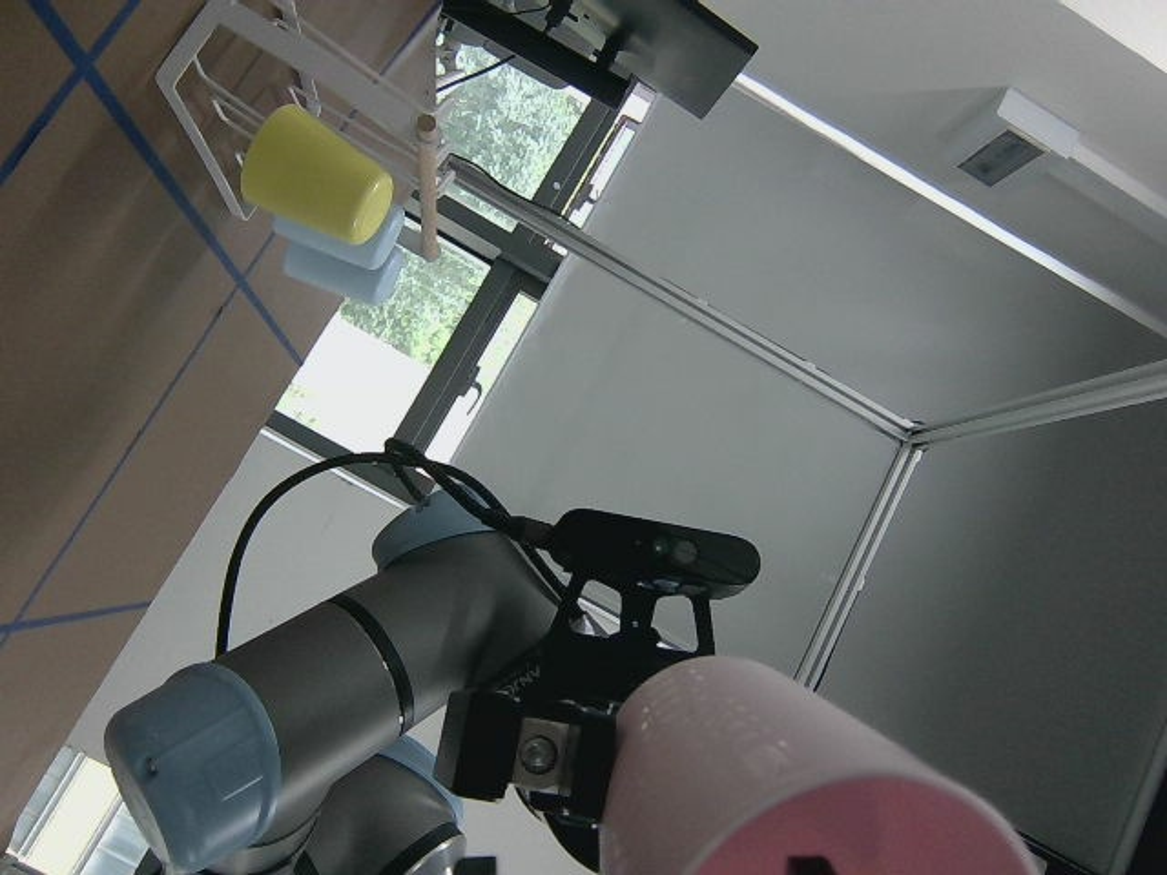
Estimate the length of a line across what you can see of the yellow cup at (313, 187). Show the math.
Real span: about 6.7 cm
Opposite edges: (297, 221), (340, 135)
Span in pixels = sqrt((340 - 297)^2 + (221 - 135)^2) = 96 px
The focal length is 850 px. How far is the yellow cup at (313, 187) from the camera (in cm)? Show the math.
Depth = focal length * real span / span in pixels = 850 * 6.7 / 96 = 59.3 cm
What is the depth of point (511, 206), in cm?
133.1
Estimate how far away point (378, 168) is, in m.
0.59
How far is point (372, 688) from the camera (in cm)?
39.5
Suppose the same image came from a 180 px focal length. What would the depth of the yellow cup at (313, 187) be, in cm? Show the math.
Depth = focal length * real span / span in pixels = 180 * 6.7 / 96 = 12.6 cm
